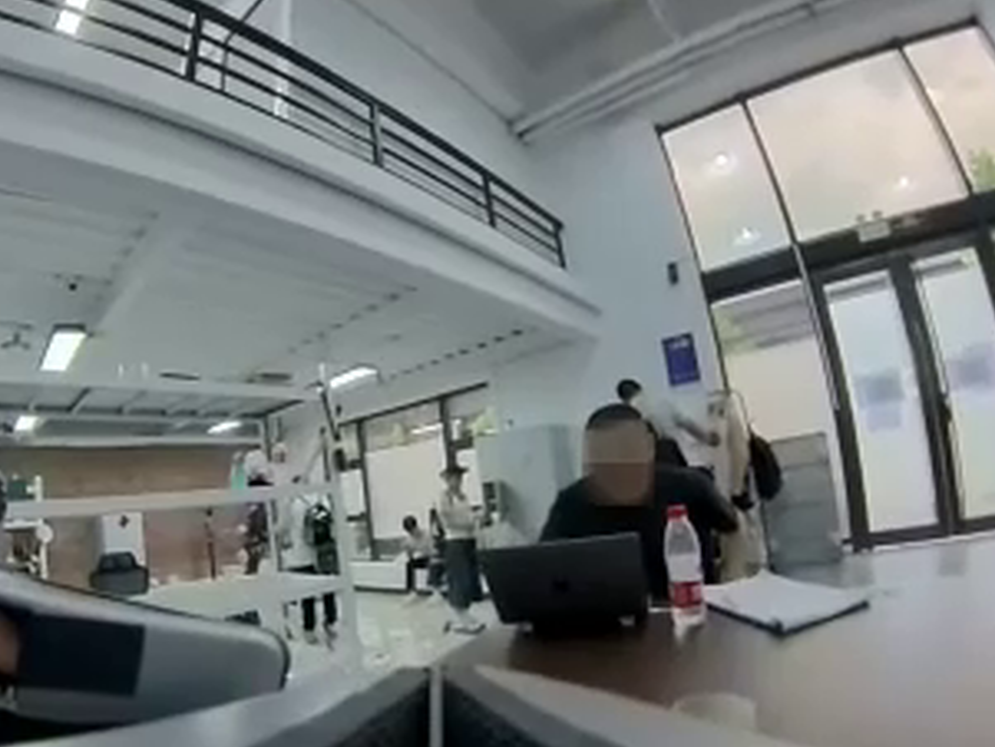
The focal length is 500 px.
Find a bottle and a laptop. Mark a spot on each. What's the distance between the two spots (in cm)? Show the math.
Bottle: at (682, 547), depth ≈ 85.5 cm
Laptop: at (563, 583), depth ≈ 87.5 cm
Gap in the image plane ≈ 23.1 cm
Depth gap = 87.5 - 85.5 = 2.0 cm
Straight-line distance = √(gap in the image plane² + depth gap²) = √(23.1² + 2.0²) = 23.2 cm
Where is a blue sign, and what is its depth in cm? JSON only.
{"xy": [682, 365], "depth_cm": 403.9}
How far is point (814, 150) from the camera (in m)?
3.494
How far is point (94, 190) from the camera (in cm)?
166.0
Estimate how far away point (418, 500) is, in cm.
554.6
